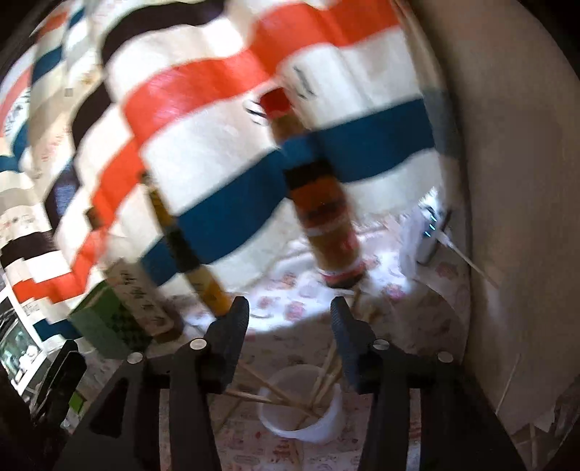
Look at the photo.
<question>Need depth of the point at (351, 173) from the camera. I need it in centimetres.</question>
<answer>21.1 centimetres</answer>
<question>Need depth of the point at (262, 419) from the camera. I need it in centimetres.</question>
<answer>19.2 centimetres</answer>
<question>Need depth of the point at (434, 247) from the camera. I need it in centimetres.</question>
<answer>23.0 centimetres</answer>
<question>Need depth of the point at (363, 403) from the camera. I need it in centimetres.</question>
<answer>25.0 centimetres</answer>
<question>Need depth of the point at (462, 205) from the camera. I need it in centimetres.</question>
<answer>18.6 centimetres</answer>
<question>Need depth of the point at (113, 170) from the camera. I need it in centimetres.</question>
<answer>23.3 centimetres</answer>
